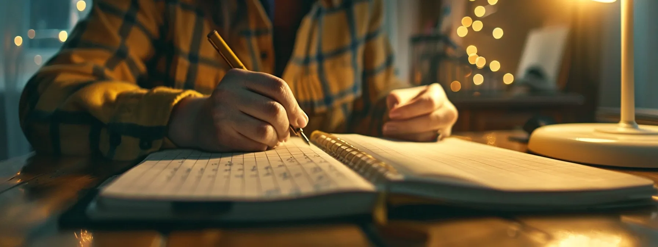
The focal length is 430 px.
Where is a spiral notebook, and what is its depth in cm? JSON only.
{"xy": [355, 182], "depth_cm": 29.7}
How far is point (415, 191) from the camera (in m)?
0.297
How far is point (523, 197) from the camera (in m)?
0.305
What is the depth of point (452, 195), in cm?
29.9
